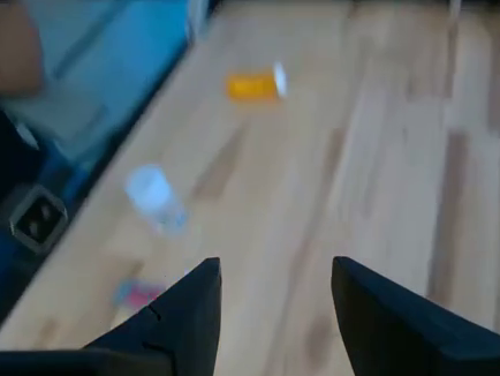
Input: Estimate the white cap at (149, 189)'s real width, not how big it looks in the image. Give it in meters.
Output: It's about 0.031 meters across.
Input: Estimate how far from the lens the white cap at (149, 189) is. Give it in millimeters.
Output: Estimated at 286 millimeters.
